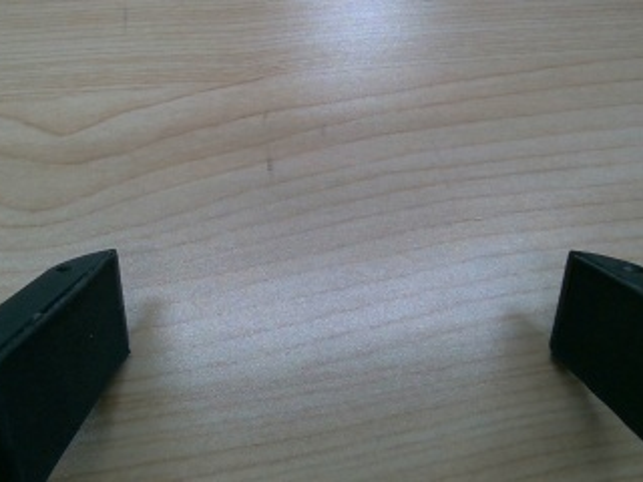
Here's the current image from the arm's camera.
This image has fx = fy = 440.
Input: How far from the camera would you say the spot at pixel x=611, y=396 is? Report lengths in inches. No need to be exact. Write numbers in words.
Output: Three inches
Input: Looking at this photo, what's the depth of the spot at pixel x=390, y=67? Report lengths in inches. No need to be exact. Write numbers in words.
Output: Five inches
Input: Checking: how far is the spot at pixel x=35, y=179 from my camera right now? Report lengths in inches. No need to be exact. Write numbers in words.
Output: Five inches
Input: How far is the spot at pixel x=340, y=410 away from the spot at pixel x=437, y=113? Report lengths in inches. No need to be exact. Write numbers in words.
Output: Three inches
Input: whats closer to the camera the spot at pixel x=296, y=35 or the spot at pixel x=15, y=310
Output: The spot at pixel x=15, y=310
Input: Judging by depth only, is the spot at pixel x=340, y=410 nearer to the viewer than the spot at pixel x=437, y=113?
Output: Yes
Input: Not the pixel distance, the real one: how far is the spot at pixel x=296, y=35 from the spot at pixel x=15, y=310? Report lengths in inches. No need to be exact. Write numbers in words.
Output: Five inches
